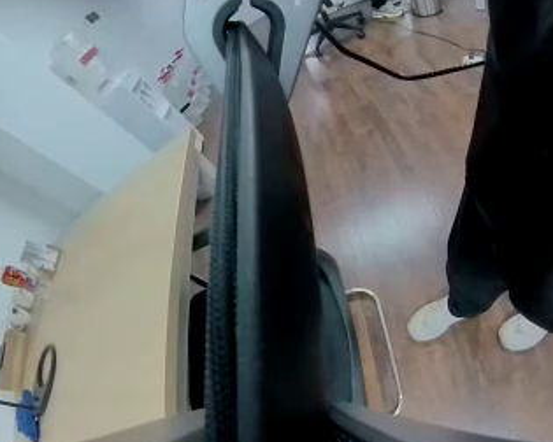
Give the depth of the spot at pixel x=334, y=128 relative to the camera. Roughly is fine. 155 cm.
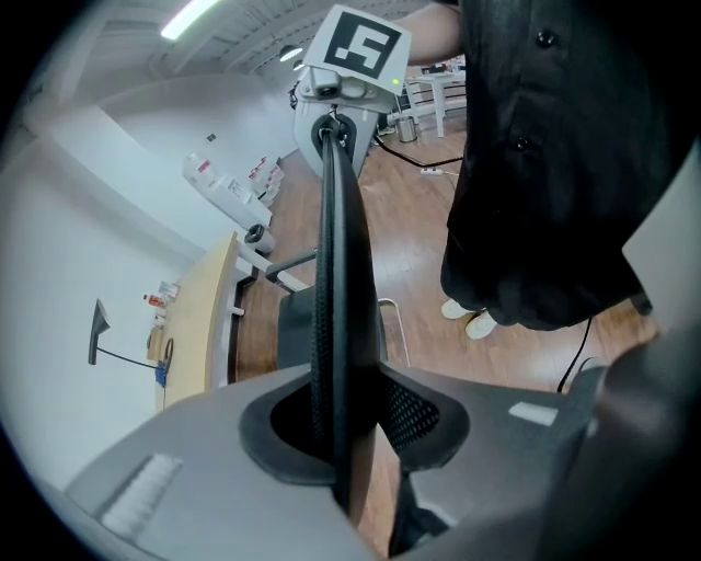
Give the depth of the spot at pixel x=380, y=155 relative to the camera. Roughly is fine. 181 cm.
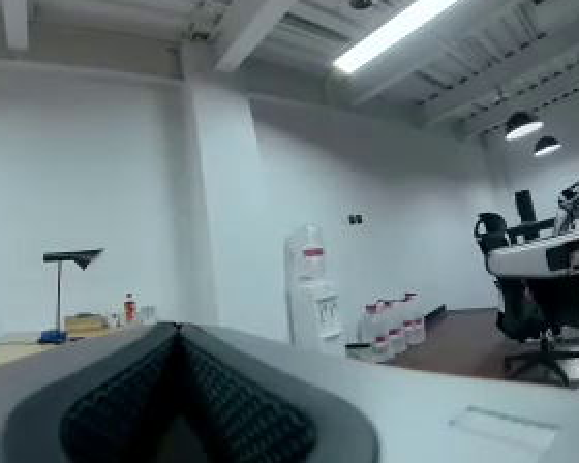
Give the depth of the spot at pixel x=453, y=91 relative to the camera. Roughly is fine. 453 cm.
